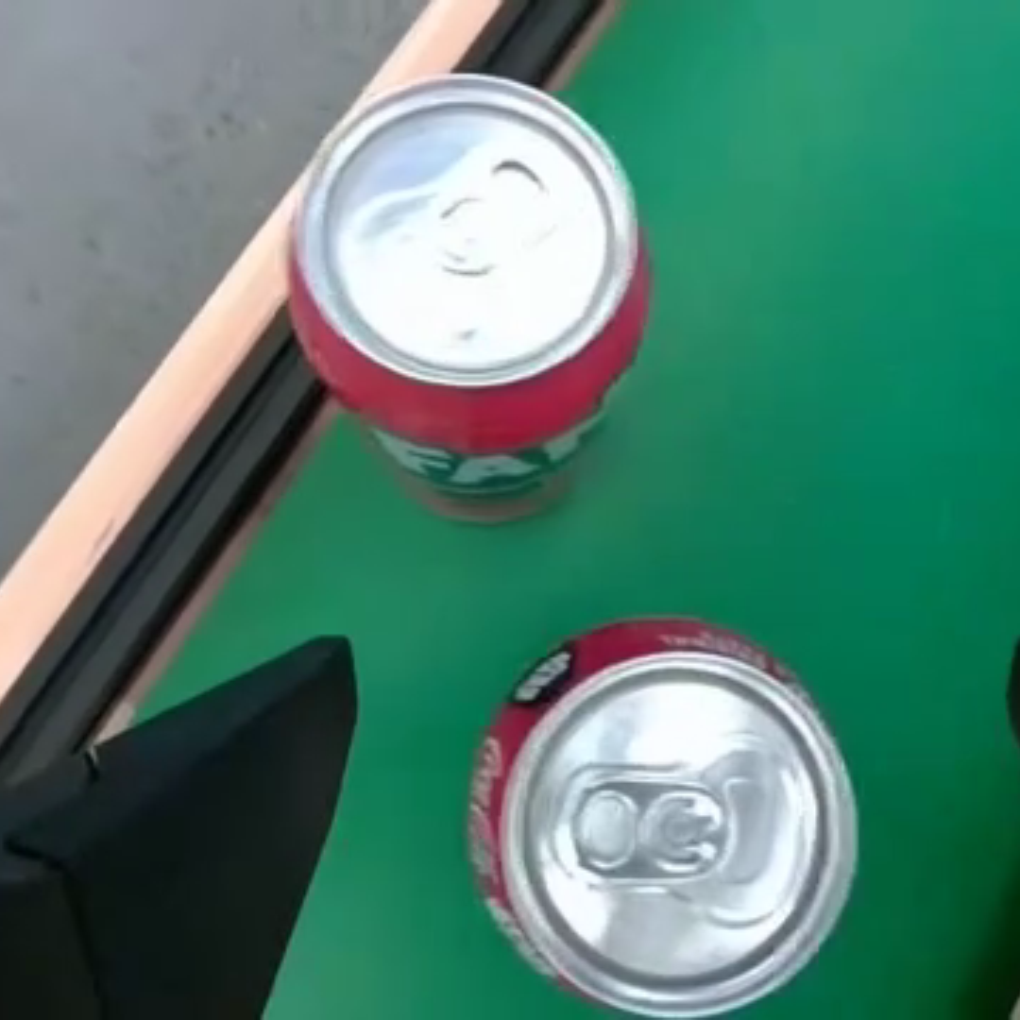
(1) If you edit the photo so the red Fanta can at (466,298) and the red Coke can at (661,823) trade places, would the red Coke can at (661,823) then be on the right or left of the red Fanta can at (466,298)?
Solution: Left.
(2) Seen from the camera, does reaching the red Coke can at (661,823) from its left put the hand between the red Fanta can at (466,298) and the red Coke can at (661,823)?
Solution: Yes.
